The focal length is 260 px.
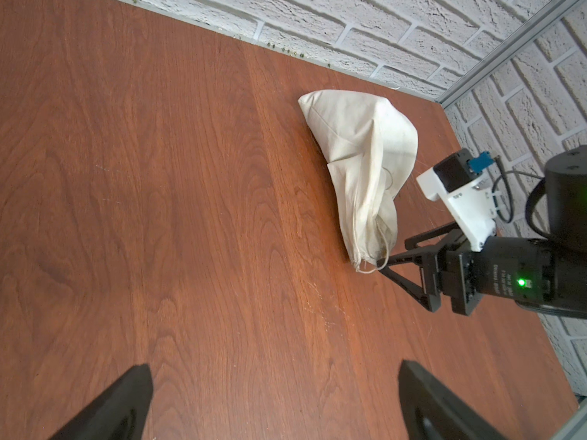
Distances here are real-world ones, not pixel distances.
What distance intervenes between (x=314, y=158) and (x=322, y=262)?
0.164m

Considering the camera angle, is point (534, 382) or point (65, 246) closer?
point (65, 246)

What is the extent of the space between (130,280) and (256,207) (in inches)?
6.47

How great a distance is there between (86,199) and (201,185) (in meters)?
0.117

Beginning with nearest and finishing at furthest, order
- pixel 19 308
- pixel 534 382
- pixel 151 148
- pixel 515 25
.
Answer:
pixel 19 308
pixel 151 148
pixel 534 382
pixel 515 25

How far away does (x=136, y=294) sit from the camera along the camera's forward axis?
242mm

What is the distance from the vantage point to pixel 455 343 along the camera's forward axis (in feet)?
1.419

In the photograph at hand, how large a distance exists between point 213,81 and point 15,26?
0.223 meters

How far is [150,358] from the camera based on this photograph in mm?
230

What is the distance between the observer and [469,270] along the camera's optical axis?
27.3 cm

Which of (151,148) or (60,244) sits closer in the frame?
(60,244)

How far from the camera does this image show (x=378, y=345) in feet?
1.178

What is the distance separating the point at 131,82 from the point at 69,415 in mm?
337

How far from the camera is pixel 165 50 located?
0.368 meters

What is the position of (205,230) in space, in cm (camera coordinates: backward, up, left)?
(-29.9, -1.2, 10.4)

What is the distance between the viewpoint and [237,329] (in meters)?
0.277

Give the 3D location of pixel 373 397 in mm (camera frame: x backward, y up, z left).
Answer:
(-327, -207, -98)

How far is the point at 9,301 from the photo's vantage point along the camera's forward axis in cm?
19.7

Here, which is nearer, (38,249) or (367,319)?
(38,249)

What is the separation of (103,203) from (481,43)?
837 millimetres

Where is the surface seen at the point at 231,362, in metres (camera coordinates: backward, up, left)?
(-0.263, -0.137, 0.064)

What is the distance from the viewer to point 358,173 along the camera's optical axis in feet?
1.179

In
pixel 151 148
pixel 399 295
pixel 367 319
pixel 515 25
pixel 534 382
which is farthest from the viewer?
pixel 515 25
